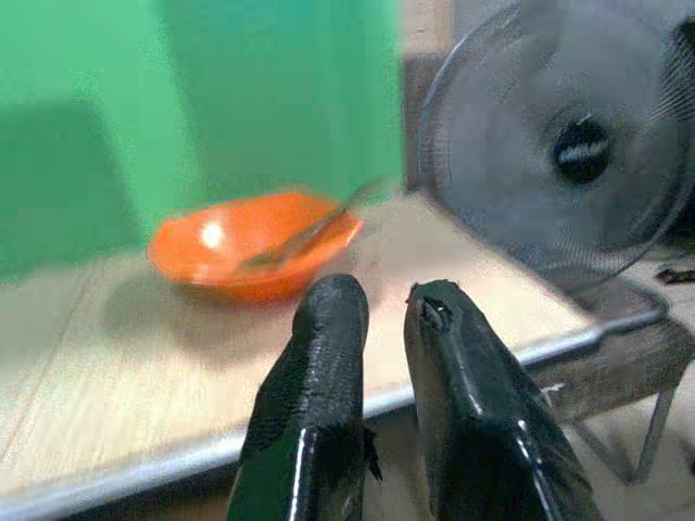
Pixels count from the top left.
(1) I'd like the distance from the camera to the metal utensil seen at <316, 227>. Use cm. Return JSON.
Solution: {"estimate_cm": 46.0}
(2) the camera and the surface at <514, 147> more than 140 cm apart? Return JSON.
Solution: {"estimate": false}
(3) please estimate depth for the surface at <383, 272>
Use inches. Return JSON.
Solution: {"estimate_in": 17.7}
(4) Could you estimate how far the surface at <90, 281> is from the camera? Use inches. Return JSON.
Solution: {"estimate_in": 20.1}
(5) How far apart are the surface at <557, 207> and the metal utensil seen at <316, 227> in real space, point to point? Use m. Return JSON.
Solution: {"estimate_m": 0.459}
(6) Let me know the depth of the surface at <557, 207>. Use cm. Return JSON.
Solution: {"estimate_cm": 72.1}
